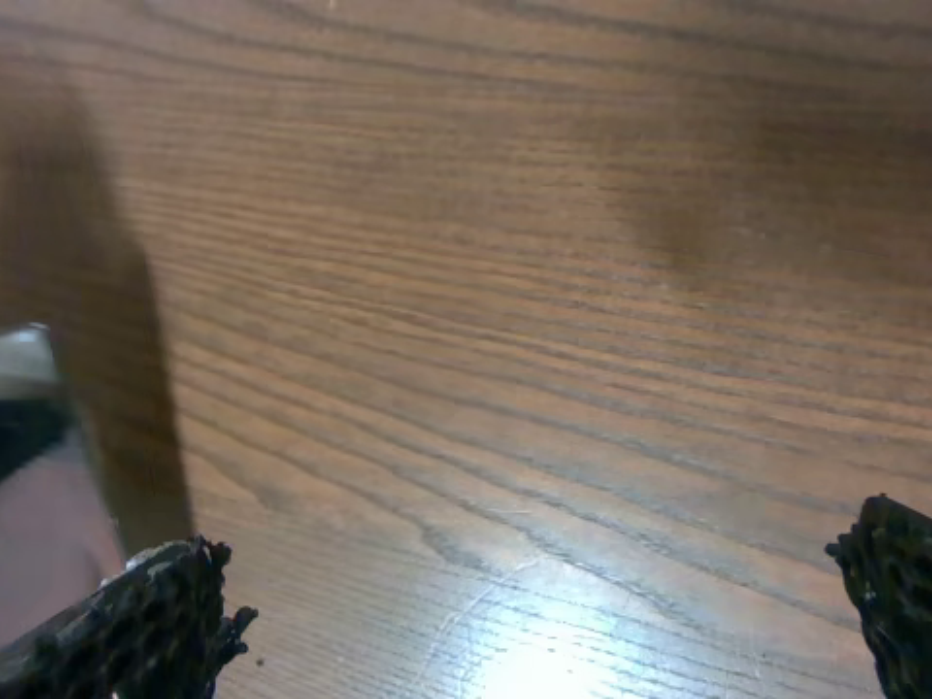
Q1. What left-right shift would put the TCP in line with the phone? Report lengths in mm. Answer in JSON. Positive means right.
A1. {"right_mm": -211}

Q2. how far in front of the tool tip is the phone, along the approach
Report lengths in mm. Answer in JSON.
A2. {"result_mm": 129}

